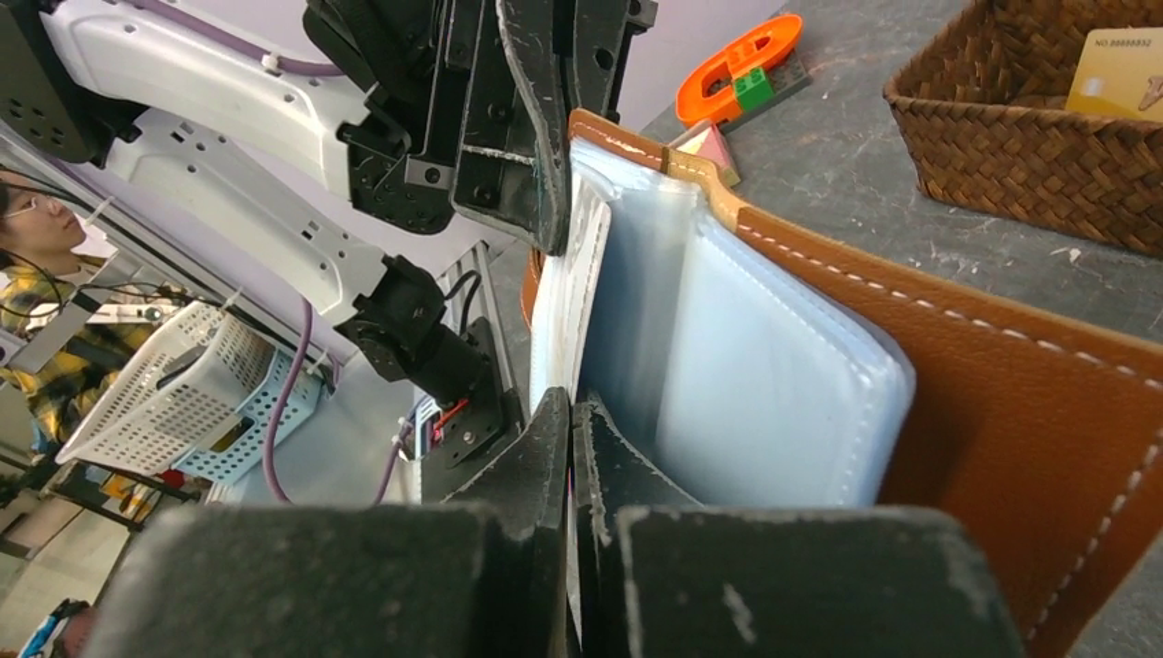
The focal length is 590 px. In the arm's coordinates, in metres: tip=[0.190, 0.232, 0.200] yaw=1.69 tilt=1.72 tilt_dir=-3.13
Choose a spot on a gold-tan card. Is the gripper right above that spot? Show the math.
Gold-tan card: at (1117, 89)
Going straight down, the gripper lands at: (844, 647)
Error right in the image ≈ 0.230 m
Error up in the image ≈ 0.210 m
Image right, in the arm's axes = (cos(yaw), sin(yaw)) = (cos(1.69), sin(1.69)) = (-0.119, 0.993)
Image up, in the arm's axes = (-sin(yaw), cos(yaw)) = (-0.993, -0.119)
Move = error right · image right + error up · image up = 0.230 · (-0.119, 0.993) + 0.210 · (-0.993, -0.119) = (-0.236, 0.203) m
Target = tip + move = (0.190, 0.232) + (-0.236, 0.203) = (-0.046, 0.435) m
Length of the move = √((-0.236)² + 0.203²) = 0.311 m
Lined up (within 0.02 m)? 0.311 ≥ 0.02, so no
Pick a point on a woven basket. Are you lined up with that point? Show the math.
Woven basket: at (1023, 161)
Going straight down, the gripper lands at: (844, 647)
Error right in the image ≈ 0.168 m
Error up in the image ≈ 0.168 m
Image right, in the arm's axes = (cos(yaw), sin(yaw)) = (cos(1.69), sin(1.69)) = (-0.119, 0.993)
Image up, in the arm's axes = (-sin(yaw), cos(yaw)) = (-0.993, -0.119)
Move = error right · image right + error up · image up = 0.168 · (-0.119, 0.993) + 0.168 · (-0.993, -0.119) = (-0.187, 0.147) m
Target = tip + move = (0.190, 0.232) + (-0.187, 0.147) = (0.003, 0.379) m
Length of the move = √((-0.187)² + 0.147²) = 0.238 m
Lined up (within 0.02 m)? 0.238 ≥ 0.02, so no
